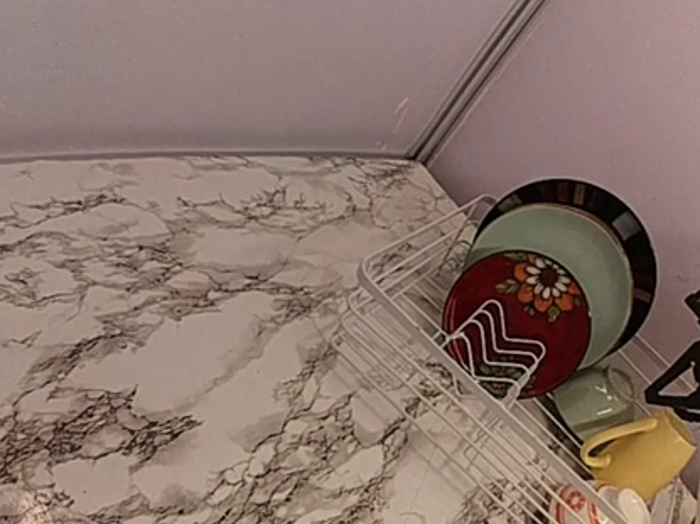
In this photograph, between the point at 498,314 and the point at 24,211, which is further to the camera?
the point at 498,314

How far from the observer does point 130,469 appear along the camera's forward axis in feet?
1.205

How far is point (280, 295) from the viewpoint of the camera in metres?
0.564

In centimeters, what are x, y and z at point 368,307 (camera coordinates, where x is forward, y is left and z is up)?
(61.4, -2.0, -4.9)

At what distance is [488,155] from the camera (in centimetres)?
89.7

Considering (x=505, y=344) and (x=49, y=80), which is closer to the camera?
(x=49, y=80)

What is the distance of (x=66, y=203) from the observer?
51.1 centimetres

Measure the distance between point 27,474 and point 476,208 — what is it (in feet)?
2.524

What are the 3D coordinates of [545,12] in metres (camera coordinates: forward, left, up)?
(0.789, -0.291, 0.392)

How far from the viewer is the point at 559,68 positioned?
0.788 metres

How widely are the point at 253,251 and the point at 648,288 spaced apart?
436 millimetres

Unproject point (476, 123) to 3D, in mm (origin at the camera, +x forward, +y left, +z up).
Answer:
(907, -205, 230)

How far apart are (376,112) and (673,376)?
561 mm

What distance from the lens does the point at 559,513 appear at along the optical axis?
0.464 meters

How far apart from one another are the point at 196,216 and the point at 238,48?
0.637ft

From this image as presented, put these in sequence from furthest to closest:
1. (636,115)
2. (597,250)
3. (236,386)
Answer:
1. (636,115)
2. (597,250)
3. (236,386)

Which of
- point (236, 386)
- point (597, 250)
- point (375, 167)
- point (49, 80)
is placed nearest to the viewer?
point (236, 386)

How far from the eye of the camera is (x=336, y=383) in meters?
0.516

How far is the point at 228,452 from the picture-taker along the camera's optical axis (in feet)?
1.361

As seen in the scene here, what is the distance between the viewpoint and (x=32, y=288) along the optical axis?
428mm

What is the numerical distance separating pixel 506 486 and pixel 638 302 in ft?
0.838

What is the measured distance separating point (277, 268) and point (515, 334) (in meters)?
0.260

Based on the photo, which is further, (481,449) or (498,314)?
(498,314)
